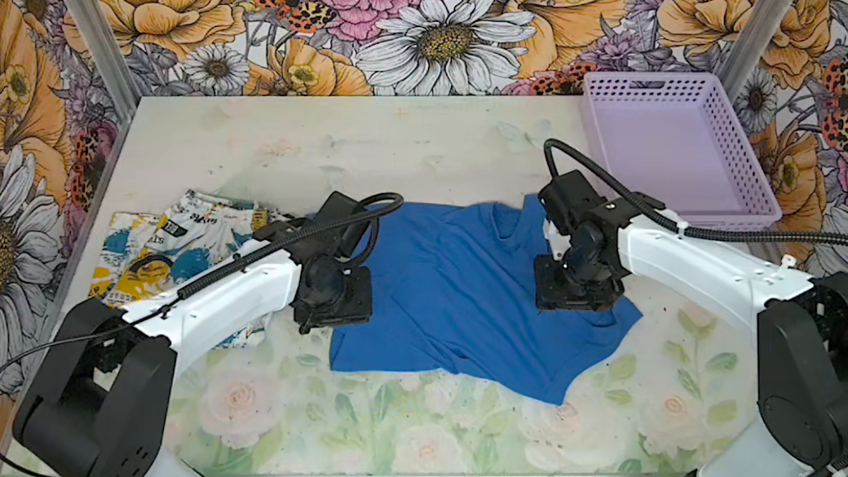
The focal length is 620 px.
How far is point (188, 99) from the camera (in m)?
1.26
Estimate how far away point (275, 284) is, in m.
0.59
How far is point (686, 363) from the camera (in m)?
0.90
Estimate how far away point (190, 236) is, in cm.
100.4
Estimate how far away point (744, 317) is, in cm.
51.5
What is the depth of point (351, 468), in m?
0.81
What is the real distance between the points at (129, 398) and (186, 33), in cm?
84.2
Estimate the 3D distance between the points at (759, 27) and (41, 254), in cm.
128.5
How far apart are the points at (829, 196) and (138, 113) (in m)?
1.23
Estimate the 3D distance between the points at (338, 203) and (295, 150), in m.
0.45
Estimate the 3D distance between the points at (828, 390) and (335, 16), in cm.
90.8
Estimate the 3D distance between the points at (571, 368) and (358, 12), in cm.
68.9
